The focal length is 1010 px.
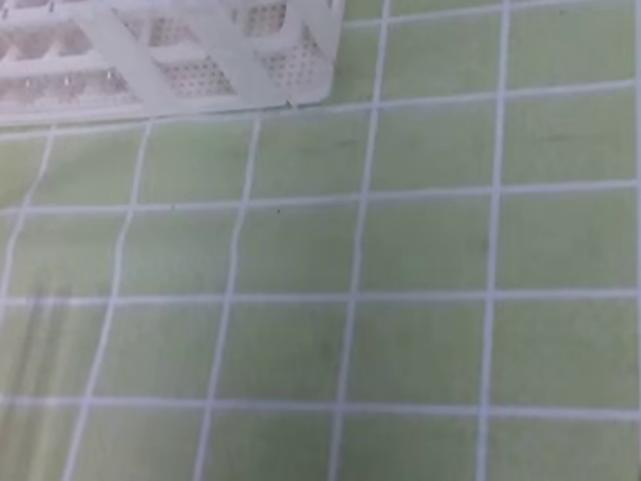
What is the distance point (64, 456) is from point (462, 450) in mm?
140

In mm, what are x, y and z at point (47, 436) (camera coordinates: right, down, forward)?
(-96, 69, 358)

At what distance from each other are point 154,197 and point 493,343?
0.147 meters

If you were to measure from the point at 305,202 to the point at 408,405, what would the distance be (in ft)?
0.289

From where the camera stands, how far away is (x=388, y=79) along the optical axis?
0.381 meters

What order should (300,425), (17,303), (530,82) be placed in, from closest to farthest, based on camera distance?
1. (300,425)
2. (530,82)
3. (17,303)

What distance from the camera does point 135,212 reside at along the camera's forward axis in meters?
0.391

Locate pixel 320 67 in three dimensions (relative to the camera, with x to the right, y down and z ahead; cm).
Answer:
(0.0, -6.5, 38.3)

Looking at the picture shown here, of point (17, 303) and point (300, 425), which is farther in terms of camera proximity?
point (17, 303)

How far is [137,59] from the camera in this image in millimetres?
375

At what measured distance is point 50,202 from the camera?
40.7 centimetres

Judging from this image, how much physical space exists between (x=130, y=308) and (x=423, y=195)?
0.377ft

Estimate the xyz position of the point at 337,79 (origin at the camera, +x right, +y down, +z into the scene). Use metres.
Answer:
(0.006, -0.062, 0.388)

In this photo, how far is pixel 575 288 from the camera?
1.051 ft

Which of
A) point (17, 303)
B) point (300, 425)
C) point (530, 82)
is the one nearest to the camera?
point (300, 425)

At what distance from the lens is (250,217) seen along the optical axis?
0.373 metres

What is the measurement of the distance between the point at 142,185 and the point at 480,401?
0.528 feet

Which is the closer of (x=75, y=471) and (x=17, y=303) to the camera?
(x=75, y=471)

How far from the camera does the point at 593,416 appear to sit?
301 mm

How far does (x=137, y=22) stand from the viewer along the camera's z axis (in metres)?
0.355

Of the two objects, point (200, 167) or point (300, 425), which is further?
point (200, 167)

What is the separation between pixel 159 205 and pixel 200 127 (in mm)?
36

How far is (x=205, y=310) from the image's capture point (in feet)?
1.185
